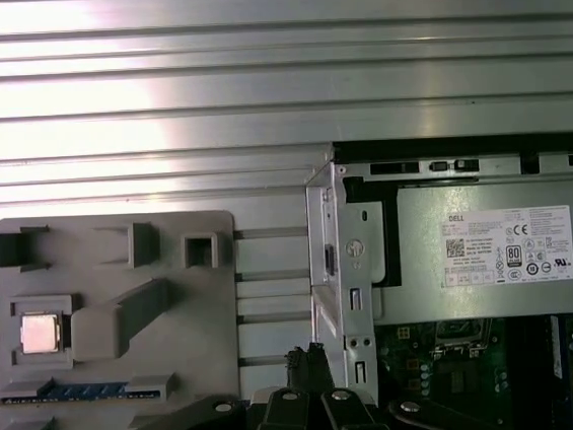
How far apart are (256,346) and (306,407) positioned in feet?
0.94

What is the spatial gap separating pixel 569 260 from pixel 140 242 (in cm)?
31.3

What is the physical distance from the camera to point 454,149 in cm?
21.7

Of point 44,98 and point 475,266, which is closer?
point 475,266

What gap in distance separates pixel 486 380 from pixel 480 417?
0.111ft

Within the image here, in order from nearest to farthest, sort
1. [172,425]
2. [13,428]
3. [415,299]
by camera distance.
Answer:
[172,425] < [415,299] < [13,428]

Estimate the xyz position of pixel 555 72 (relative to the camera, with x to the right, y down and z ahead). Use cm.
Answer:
(26.9, -14.3, 39.6)

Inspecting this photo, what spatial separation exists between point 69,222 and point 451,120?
14.86 inches

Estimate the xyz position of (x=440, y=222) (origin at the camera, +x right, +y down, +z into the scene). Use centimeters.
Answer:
(8.7, 0.4, 22.7)

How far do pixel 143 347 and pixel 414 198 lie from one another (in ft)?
0.92

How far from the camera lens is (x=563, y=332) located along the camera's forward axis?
0.34m

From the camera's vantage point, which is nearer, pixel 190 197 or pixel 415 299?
pixel 415 299

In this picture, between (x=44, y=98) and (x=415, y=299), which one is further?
(x=44, y=98)

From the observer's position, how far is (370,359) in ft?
0.69

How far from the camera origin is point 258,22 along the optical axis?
385mm

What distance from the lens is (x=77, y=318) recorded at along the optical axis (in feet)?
0.76

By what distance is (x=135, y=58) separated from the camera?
38.0 centimetres

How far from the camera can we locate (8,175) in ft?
1.23

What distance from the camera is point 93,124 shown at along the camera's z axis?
37.7cm

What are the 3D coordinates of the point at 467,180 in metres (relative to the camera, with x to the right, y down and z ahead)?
(0.100, -0.020, 0.222)

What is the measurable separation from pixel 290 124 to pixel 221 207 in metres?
0.10

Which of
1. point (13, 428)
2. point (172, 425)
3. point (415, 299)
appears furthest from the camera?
point (13, 428)

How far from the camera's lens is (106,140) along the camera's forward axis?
1.237 ft
